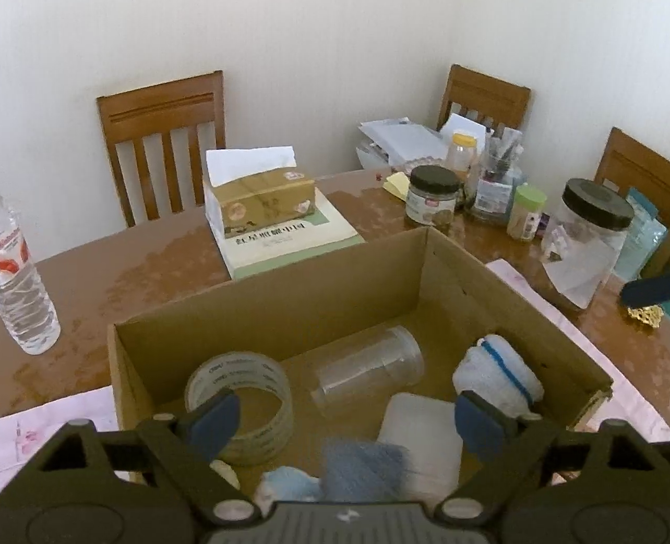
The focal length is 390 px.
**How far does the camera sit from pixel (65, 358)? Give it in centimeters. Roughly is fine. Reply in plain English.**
From where the picture was taken, pixel (65, 358) is about 35 cm away.

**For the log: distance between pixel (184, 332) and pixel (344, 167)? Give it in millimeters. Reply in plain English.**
In the real scene, pixel (184, 332) and pixel (344, 167) are separated by 1270 mm, point to point.

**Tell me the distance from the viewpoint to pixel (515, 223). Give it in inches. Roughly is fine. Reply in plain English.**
Looking through the camera, pixel (515, 223) is about 21 in away.

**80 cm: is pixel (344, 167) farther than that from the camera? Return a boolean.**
True

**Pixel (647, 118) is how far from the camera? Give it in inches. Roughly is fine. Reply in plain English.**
Pixel (647, 118) is at a depth of 30 in.

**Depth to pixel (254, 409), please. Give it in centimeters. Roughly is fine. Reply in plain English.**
Measured from the camera, pixel (254, 409) is 31 cm away.

